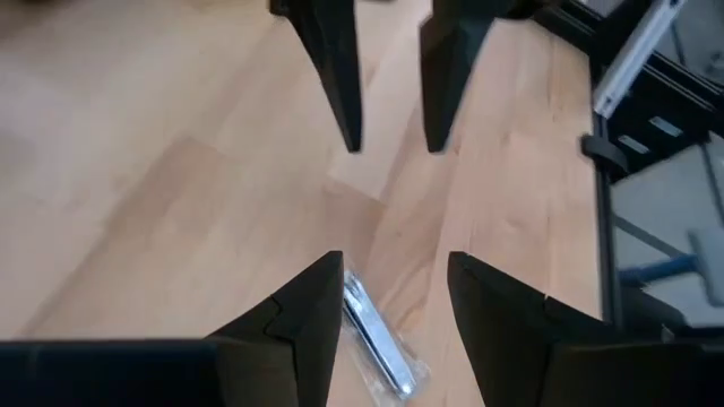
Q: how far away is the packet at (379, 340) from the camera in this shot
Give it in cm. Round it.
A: 21 centimeters
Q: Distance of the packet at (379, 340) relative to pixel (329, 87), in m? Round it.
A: 0.14 meters
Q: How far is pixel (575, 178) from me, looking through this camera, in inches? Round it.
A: 14 inches
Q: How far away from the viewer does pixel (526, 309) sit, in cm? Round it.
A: 7 centimeters
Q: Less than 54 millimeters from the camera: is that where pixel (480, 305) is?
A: no
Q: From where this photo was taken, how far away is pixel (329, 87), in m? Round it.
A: 0.15 meters
